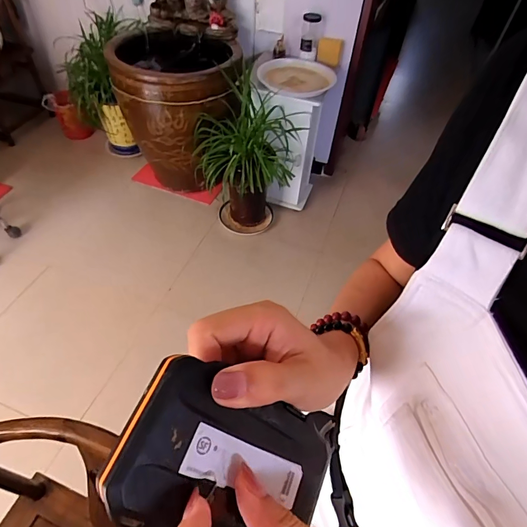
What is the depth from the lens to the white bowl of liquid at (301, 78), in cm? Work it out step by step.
Edge pixels: (257, 70), (334, 85)
Actual size across the view ≈ 34.1 cm
Apparent size = √((334 − 257)² + (85 − 70)²) = 78 px
Focal length ≈ 370 px
Depth = focal length × actual size / apparent size = 370 × 34.1 / 78 = 161.8 cm
